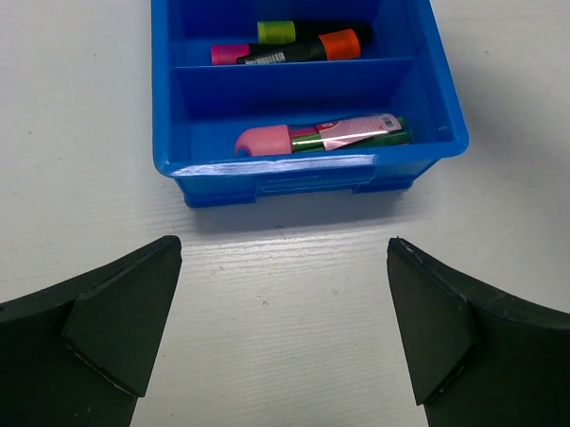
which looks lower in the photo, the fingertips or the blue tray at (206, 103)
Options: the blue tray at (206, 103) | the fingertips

the fingertips

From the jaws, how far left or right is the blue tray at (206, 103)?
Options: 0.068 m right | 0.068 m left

0.068 m left

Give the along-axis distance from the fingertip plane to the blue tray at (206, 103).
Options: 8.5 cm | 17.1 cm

17.1 cm

